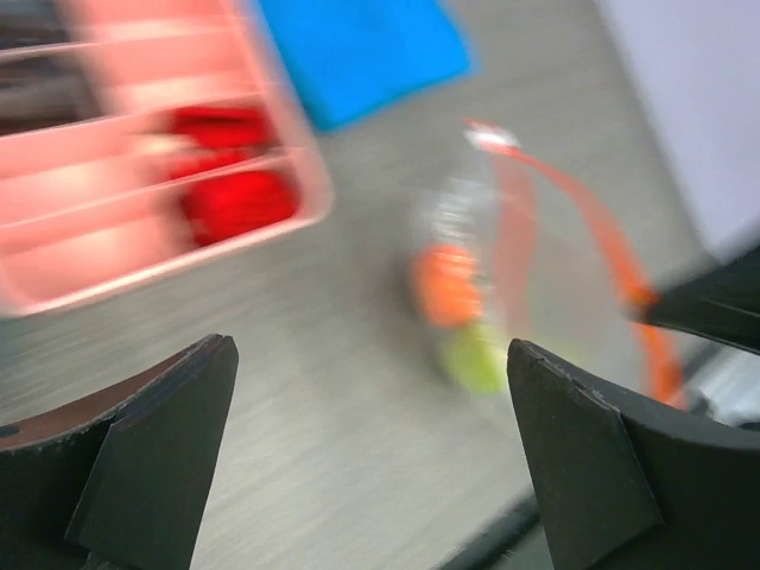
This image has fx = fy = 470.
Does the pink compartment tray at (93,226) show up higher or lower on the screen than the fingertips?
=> higher
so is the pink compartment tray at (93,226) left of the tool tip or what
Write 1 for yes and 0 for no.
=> 1
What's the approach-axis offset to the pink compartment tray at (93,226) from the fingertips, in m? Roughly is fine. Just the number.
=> 0.19
